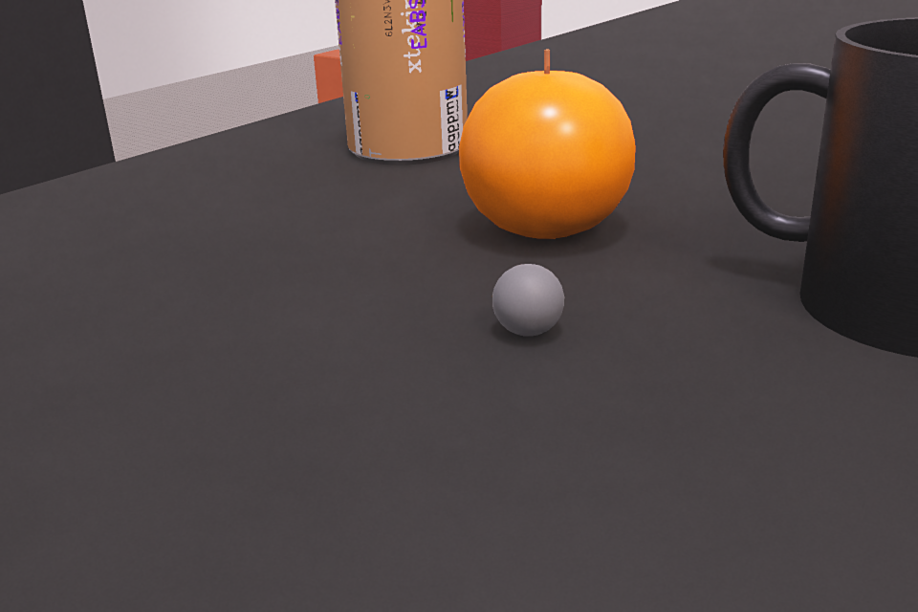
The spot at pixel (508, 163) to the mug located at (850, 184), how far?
approx. 13.6cm

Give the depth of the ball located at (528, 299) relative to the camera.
approx. 32.7cm

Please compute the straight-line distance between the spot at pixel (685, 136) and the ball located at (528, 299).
approx. 29.4cm

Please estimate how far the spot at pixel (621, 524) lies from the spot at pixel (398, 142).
approx. 33.5cm

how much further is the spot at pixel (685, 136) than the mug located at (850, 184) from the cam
approx. 26.0cm

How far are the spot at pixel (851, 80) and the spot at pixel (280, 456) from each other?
approx. 22.2cm

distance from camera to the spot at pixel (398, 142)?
approx. 53.3cm

